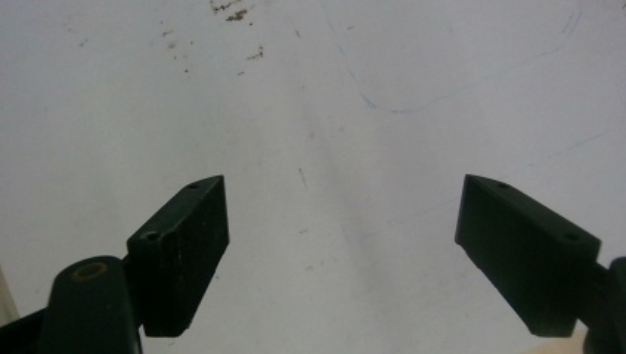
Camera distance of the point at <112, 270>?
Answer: 2.5 in
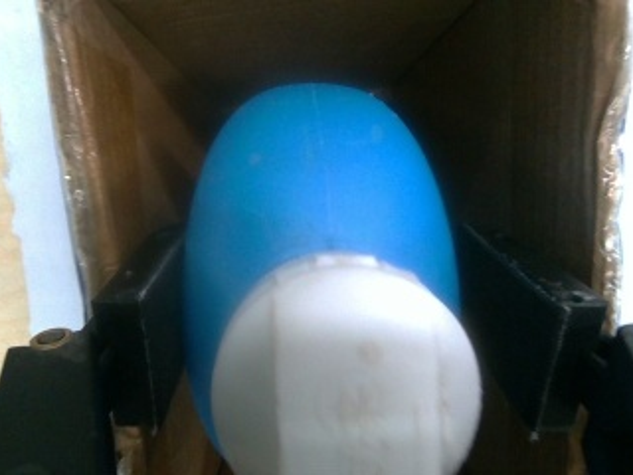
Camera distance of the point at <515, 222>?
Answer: 3.6 in
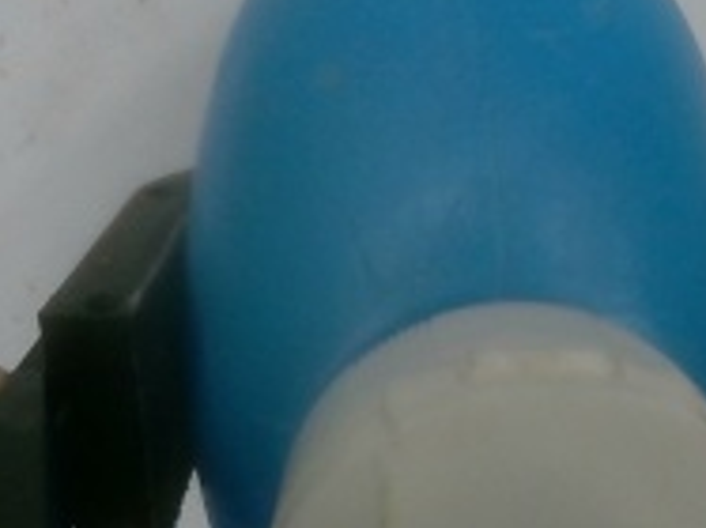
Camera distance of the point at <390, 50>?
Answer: 3.2 in
